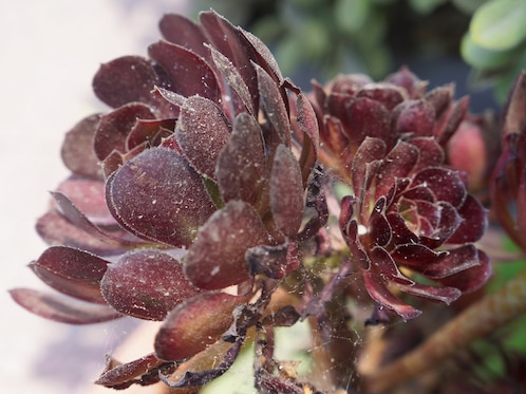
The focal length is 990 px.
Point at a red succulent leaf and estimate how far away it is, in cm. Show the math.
Location: (160, 198)
Opposite edges: (115, 172), (204, 222)
Apparent size = √((204 − 115)² + (222 − 172)²) = 102 px
Physical size ≈ 2.9 cm
Distance = focal length × physical size / apparent size = 990 × 2.9 / 102 = 28.1 cm
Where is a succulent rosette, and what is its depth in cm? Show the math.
Location: (180, 195)
Opposite edges: (116, 386), (237, 27)
Apparent size = √((237 − 116)² + (386 − 27)²) = 379 px
Physical size ≈ 11.0 cm
Distance = focal length × physical size / apparent size = 990 × 11.0 / 379 = 28.7 cm
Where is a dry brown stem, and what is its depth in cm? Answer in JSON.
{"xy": [468, 327], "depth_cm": 38.8}
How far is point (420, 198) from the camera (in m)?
0.330
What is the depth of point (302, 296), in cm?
31.9
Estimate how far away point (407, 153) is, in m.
0.323
